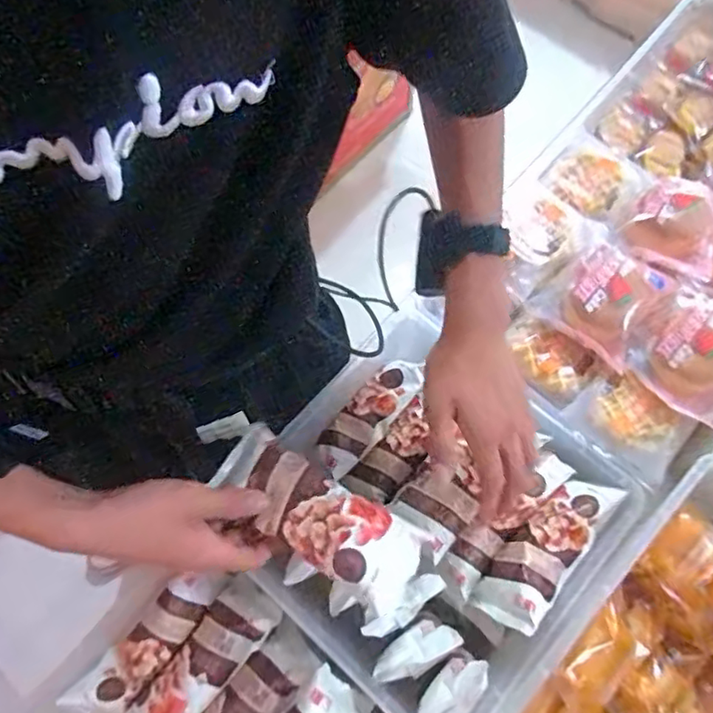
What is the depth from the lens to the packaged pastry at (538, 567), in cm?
53.1
